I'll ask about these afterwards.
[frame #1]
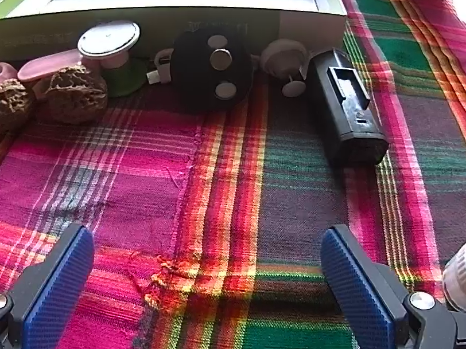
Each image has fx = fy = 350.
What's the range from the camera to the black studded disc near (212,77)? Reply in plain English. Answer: The camera is 6.8 in from the black studded disc near (212,77).
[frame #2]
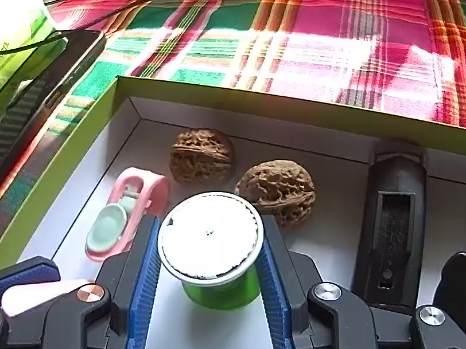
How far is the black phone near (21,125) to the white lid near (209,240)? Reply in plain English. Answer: 7.2 in or so.
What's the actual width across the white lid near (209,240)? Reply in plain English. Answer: 1.3 in, roughly.
